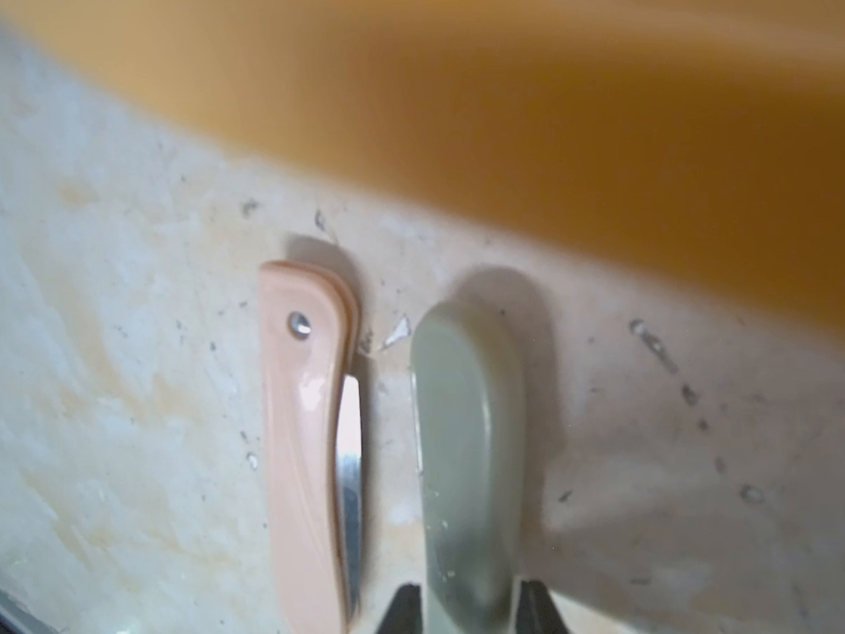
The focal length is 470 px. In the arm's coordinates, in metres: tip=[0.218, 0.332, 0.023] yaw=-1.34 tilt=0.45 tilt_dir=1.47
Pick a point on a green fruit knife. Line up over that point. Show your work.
Green fruit knife: at (468, 446)
Spot straight below the gripper: (477, 583)
Offset right in the image ≈ -0.002 m
Offset up in the image ≈ 0.029 m
Image right, in the arm's axes = (cos(yaw), sin(yaw)) = (cos(-1.34), sin(-1.34)) = (0.229, -0.973)
Image up, in the arm's axes = (-sin(yaw), cos(yaw)) = (0.973, 0.229)
Move = offset right * image right + offset up * image up = -0.002 * (0.229, -0.973) + 0.029 * (0.973, 0.229) = (0.028, 0.009) m
Target = tip + move = (0.218, 0.332) + (0.028, 0.009) = (0.246, 0.341) m
Length of the move = sqrt(0.028^2 + 0.009^2) = 0.029 m
Lined up before the move (within 0.02 m)? 0.029 >= 0.02, so no
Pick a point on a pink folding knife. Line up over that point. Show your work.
Pink folding knife: at (306, 460)
Spot straight below the gripper: (477, 583)
Offset right in the image ≈ -0.040 m
Offset up in the image ≈ 0.016 m
Image right, in the arm's axes = (cos(yaw), sin(yaw)) = (cos(-1.34), sin(-1.34)) = (0.229, -0.973)
Image up, in the arm's axes = (-sin(yaw), cos(yaw)) = (0.973, 0.229)
Move = offset right * image right + offset up * image up = -0.040 * (0.229, -0.973) + 0.016 * (0.973, 0.229) = (0.006, 0.043) m
Target = tip + move = (0.218, 0.332) + (0.006, 0.043) = (0.224, 0.375) m
Length of the move = sqrt(0.006^2 + 0.043^2) = 0.043 m
Lined up before the move (within 0.02 m)? 0.043 >= 0.02, so no
